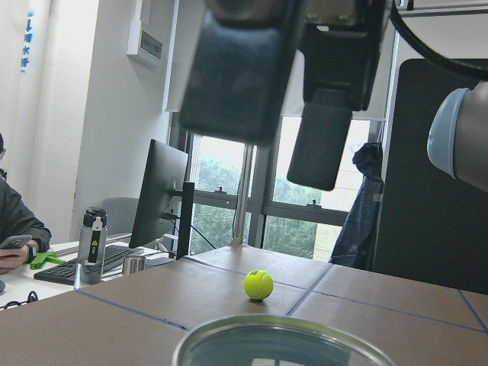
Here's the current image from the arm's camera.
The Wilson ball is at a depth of 77.5 centimeters.
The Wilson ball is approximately 6.4 centimeters in width.
